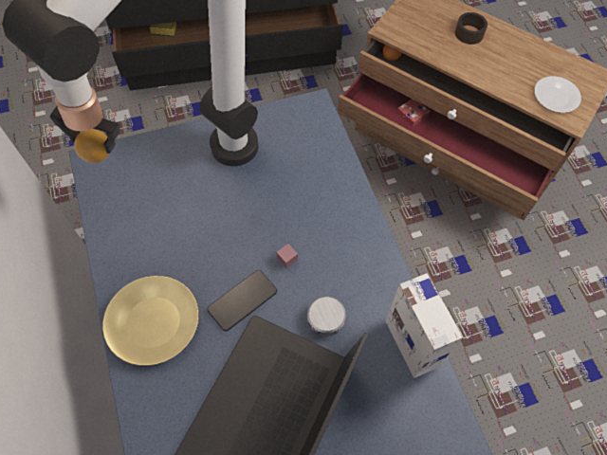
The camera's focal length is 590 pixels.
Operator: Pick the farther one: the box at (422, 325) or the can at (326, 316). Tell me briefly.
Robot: Looks like the can.
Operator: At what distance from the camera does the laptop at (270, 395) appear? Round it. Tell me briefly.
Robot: About 4 ft from the camera.
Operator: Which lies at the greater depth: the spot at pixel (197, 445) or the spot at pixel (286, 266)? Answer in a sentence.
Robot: The spot at pixel (286, 266) is more distant.
